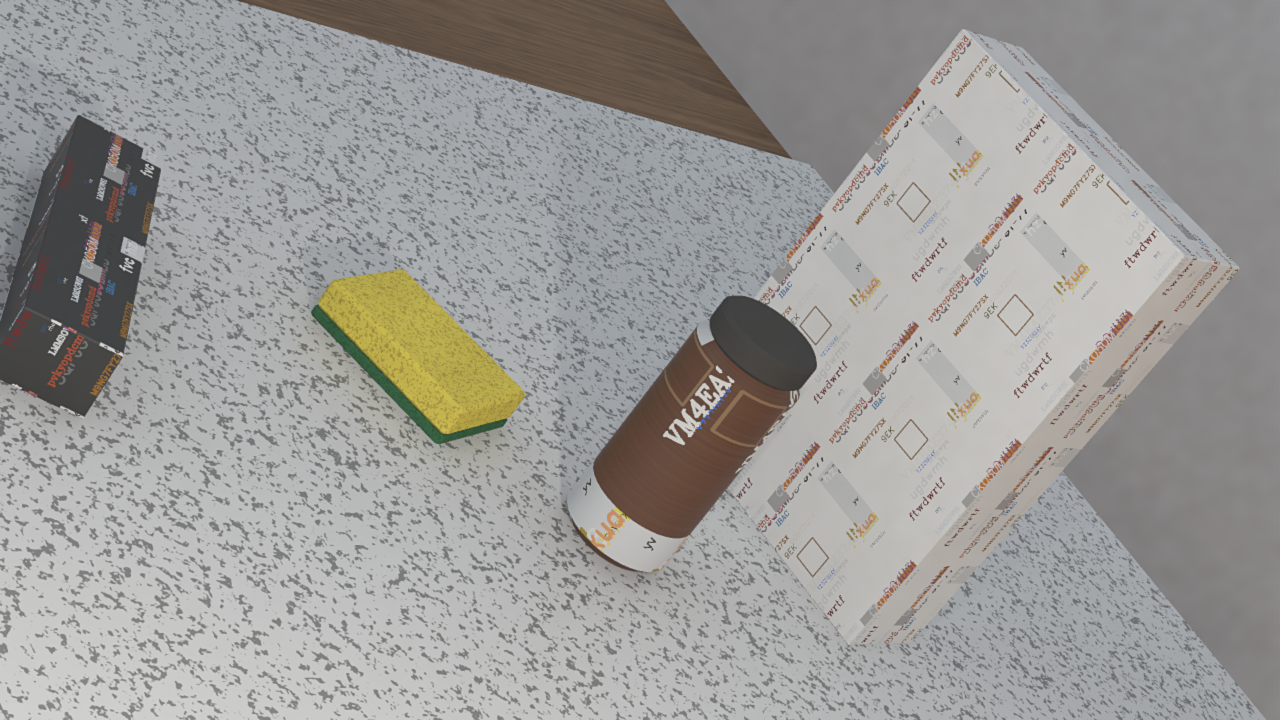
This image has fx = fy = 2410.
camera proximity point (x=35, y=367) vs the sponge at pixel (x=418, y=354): Point (x=35, y=367).
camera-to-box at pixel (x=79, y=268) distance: 1.1 meters.
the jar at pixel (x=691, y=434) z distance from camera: 1.2 meters.
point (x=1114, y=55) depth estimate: 3.9 meters.
